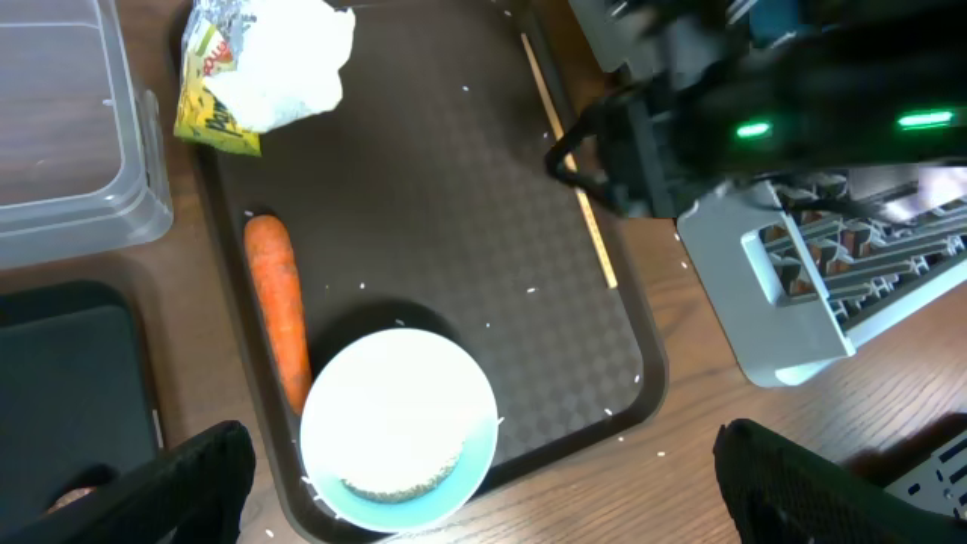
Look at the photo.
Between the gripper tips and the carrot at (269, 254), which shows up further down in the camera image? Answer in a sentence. The gripper tips are further down in the camera image.
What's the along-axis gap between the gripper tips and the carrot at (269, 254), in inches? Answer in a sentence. The forward offset of the carrot at (269, 254) from the gripper's fingertips along the tool axis is 8.6in.
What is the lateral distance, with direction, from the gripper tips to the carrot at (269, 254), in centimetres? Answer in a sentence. The lateral move that lines the hand up with the carrot at (269, 254) is 14.1cm left.
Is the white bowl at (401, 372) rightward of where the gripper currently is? No.
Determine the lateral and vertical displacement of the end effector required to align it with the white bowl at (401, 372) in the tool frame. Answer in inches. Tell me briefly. Shift 2.2in left and 5.2in down.
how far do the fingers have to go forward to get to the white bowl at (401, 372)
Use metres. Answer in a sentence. The forward offset of the white bowl at (401, 372) from the gripper's fingertips along the tool axis is 0.194m.
